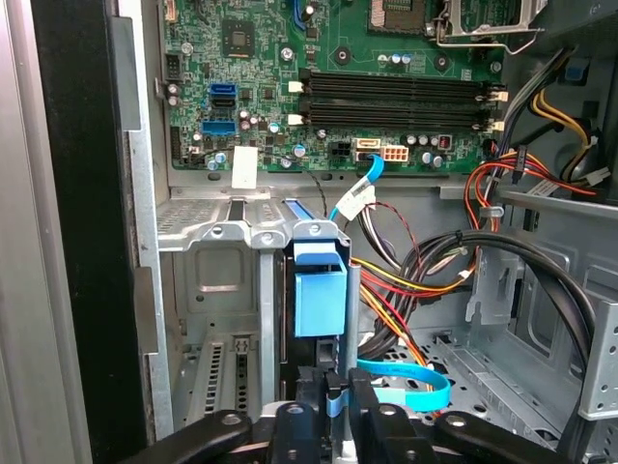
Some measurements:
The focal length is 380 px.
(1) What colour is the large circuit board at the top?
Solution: The circuit board is green.
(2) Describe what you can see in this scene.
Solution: The inside of an open desktop computer case is in view, with a circuit board at the top and metal framework below. Bundles of cables run down the right side, and there are bright blue parts near the middle. Black gripper fingers reach in from the bottom edge.
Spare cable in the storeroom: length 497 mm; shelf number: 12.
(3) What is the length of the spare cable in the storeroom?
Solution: 497 mm
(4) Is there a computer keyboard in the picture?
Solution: No, there is no keyboard in view.
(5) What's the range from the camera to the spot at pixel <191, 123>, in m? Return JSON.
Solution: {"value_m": 0.259}
